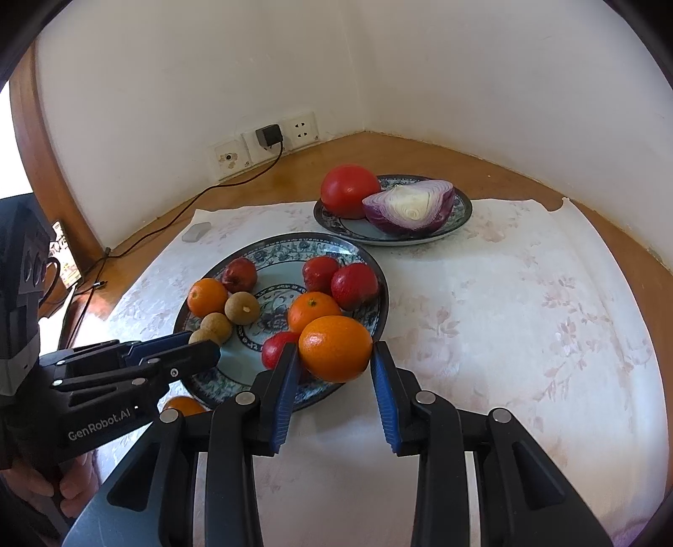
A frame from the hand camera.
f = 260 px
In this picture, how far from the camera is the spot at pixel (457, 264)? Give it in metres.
Roughly 0.207 m.
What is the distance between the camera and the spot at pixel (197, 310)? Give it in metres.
Roughly 0.188 m.
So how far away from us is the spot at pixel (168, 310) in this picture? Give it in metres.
Its depth is about 0.232 m.
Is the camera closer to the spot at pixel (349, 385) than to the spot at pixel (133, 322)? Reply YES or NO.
YES
